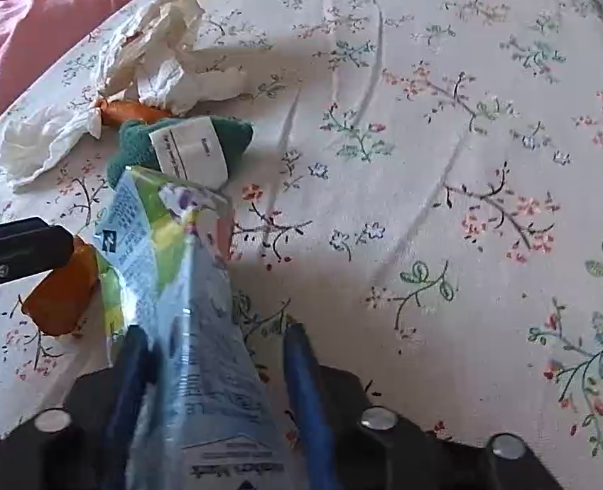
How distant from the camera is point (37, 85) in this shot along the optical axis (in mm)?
347

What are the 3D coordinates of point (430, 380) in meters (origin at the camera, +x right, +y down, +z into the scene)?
(0.044, 0.045, 0.137)

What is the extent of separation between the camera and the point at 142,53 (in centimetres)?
23.9

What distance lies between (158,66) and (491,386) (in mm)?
241

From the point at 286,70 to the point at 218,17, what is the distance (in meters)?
0.129

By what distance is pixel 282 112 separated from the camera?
0.243 meters

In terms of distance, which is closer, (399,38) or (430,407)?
(430,407)

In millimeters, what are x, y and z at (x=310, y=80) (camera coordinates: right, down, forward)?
(8, -101, 259)

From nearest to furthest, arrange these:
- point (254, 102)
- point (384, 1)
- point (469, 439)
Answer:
point (469, 439)
point (254, 102)
point (384, 1)

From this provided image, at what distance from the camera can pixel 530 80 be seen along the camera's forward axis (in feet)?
0.732

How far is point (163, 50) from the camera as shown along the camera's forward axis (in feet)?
0.789

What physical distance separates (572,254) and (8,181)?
326 mm

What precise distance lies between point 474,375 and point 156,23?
25.2 centimetres

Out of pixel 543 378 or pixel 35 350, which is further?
pixel 35 350

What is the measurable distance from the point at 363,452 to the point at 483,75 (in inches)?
9.05

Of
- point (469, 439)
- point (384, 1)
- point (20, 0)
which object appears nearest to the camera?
point (469, 439)

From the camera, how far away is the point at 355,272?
17.0cm

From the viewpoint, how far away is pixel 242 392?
3.89 inches

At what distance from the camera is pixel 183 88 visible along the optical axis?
23.5 cm

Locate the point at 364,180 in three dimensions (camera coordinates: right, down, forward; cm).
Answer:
(2.9, -2.9, 20.0)

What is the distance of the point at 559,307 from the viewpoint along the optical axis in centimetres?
14.2

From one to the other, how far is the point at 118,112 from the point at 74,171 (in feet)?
0.161

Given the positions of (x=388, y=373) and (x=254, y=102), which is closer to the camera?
(x=388, y=373)
